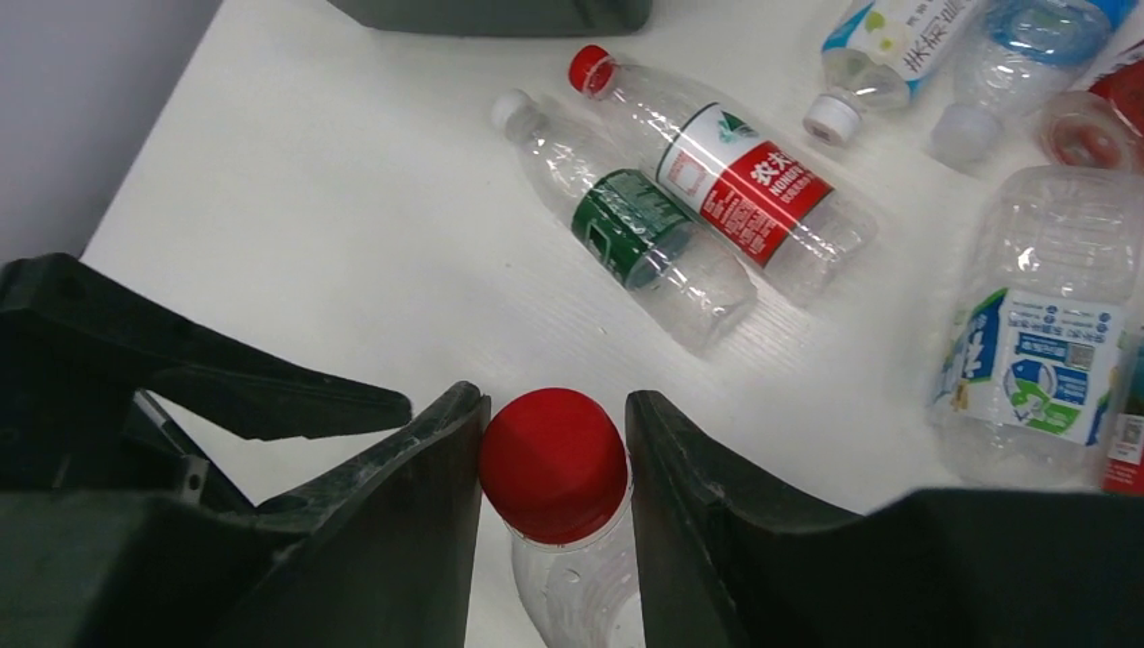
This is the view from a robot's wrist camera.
| grip width for the bottle at pixel (721,165) | 2.4 inches. |
| grip width for the green label at pixel (625,216) | 2.3 inches. |
| direct distance the green label at pixel (625,216)–the bottle at pixel (721,165) | 2.5 inches. |
